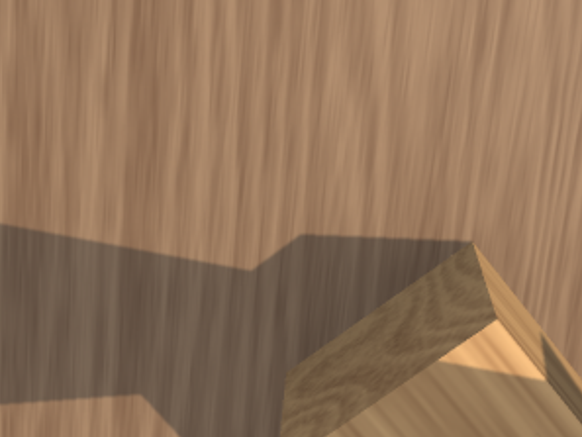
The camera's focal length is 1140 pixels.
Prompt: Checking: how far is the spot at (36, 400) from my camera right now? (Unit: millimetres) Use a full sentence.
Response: The spot at (36, 400) lies at roughly 163 millimetres from the camera.

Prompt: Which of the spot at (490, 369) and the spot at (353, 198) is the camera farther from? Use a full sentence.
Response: Of the spot at (490, 369) and the spot at (353, 198), the more distant from the viewpoint is the spot at (353, 198).

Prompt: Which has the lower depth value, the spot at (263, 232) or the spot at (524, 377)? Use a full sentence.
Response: Between the spot at (263, 232) and the spot at (524, 377), the one that comes first in depth is the spot at (524, 377).

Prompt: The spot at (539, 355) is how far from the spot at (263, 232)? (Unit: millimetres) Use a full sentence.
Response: Measured point to point, the spot at (263, 232) and the spot at (539, 355) are 40 millimetres apart.

